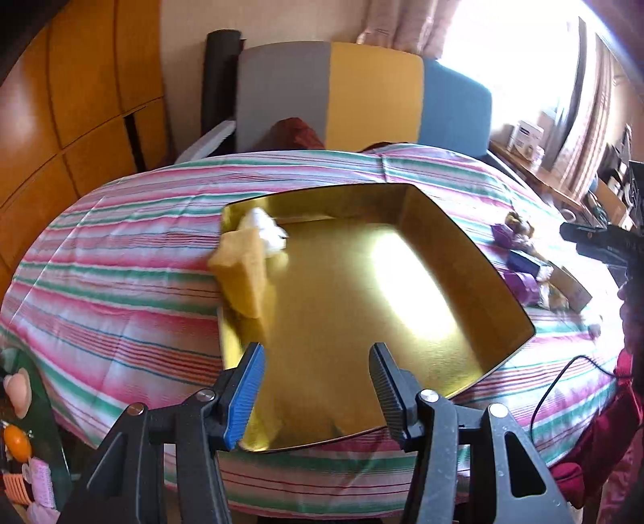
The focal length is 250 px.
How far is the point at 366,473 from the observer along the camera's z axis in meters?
0.146

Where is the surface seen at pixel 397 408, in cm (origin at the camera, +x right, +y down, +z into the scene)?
(2.6, 4.1, 6.9)

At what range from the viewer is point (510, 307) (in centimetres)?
19.8

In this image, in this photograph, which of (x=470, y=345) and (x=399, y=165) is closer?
(x=470, y=345)

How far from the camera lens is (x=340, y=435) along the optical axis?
0.168 m

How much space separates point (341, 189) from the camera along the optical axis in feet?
1.034

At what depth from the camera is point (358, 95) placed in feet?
2.439

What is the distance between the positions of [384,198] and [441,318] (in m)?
0.191

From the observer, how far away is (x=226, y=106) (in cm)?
81.1

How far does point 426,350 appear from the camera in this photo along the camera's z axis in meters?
0.218

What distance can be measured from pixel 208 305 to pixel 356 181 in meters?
0.334

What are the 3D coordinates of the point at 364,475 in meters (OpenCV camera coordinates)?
(0.037, 0.149, 0.145)

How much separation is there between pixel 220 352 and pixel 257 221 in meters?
0.146

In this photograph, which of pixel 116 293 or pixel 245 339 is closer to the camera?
pixel 245 339

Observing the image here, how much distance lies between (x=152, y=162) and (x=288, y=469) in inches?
51.31

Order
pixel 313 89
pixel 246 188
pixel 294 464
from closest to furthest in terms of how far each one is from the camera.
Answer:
pixel 294 464, pixel 246 188, pixel 313 89

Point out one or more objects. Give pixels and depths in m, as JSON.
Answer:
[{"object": "yellow sponge", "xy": [242, 278], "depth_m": 0.196}, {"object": "gold tray", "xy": [423, 226], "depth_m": 0.325}, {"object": "white crumpled wad", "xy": [268, 230], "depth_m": 0.266}]

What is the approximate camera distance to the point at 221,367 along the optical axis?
20.2 centimetres
